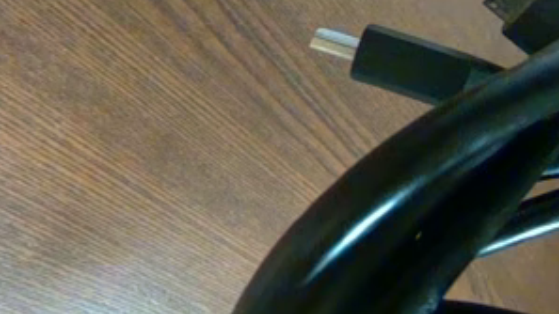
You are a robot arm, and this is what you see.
### Depth order question: does the spot at pixel (110, 109) come after the spot at pixel (494, 117) going away from the camera? (yes/no)
yes

### Straight-line distance, the spot at pixel (110, 109) to the spot at pixel (87, 40)? No need to be exact.
Straight line: 3 cm.

### Depth check: which is nearer the camera, the spot at pixel (514, 89) or the spot at pixel (87, 40)?
The spot at pixel (514, 89), I think.

### What distance separates the spot at pixel (411, 222) from the camera? No need to be exact.
8 cm or so.

### The spot at pixel (59, 181) is less than 50 cm from camera, true? (yes/no)
yes

### If you stretched a string from the spot at pixel (179, 170) straight to the spot at pixel (494, 117), how long would it be? No need to be exact.
I'd say 22 cm.

### Please compute the straight-line distance between the spot at pixel (411, 222) and the spot at pixel (59, 181). No need to be exact.
It comes to 20 cm.

### Say the depth of the spot at pixel (179, 170). No need to be exact.
Roughly 29 cm from the viewpoint.

